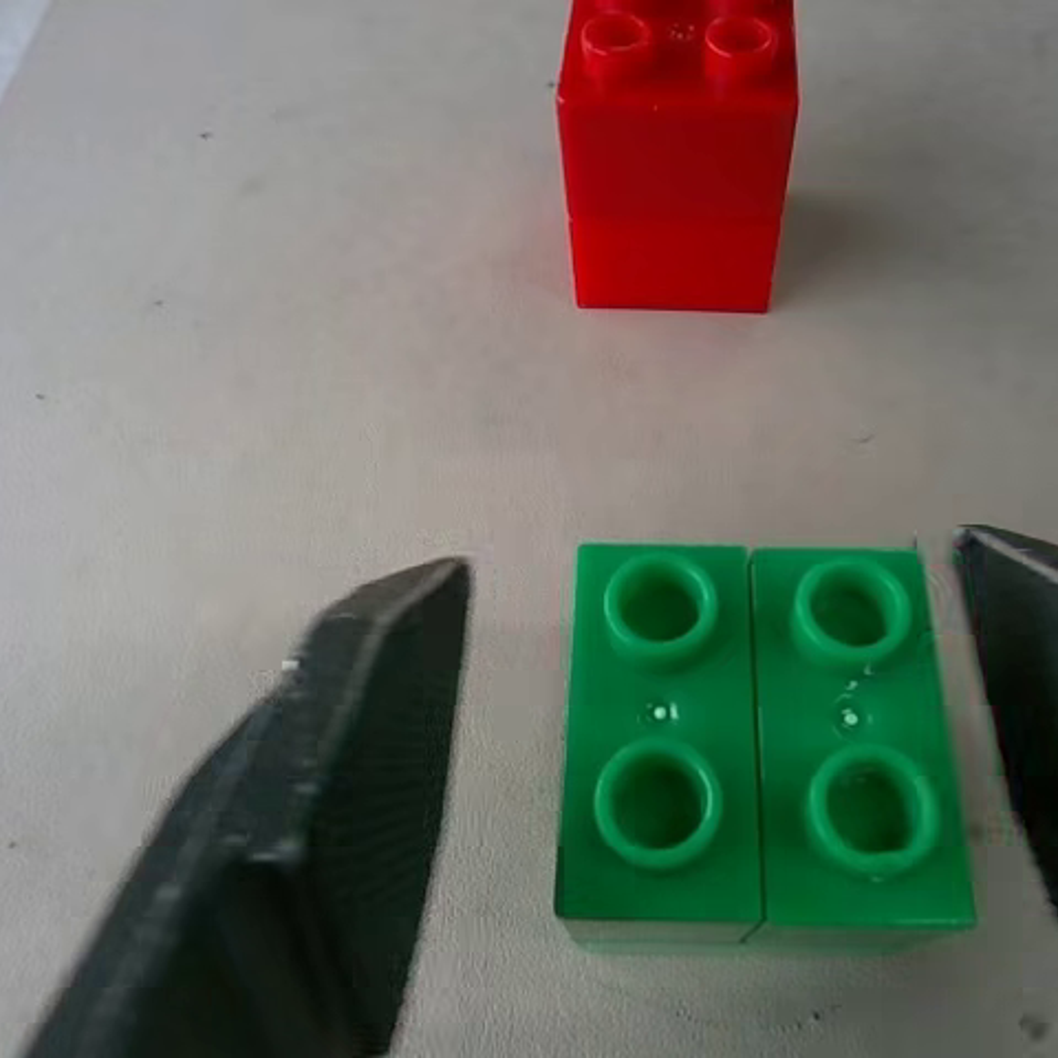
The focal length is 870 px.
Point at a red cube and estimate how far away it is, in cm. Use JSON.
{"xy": [675, 93], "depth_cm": 11.7}
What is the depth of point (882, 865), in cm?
7.7
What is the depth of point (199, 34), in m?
0.189
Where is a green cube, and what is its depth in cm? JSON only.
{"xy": [657, 847], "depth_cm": 8.3}
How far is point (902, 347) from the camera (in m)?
0.143
